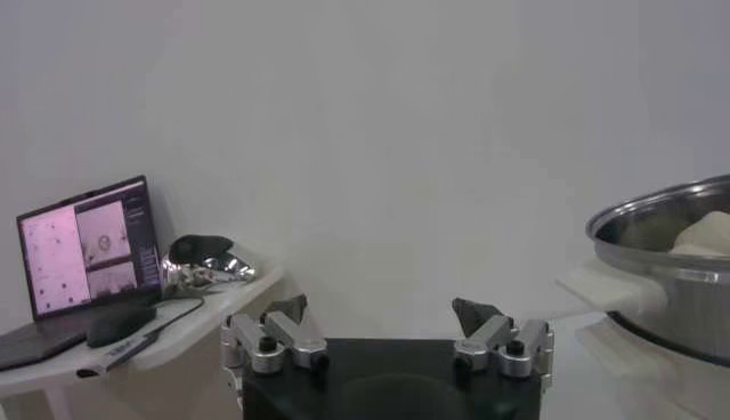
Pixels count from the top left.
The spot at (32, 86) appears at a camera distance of 75.3 cm.
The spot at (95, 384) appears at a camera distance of 80.5 cm.
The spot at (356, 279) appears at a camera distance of 68.9 cm.
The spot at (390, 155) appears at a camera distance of 64.9 cm.
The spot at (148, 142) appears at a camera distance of 72.1 cm.
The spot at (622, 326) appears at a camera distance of 31.2 cm.
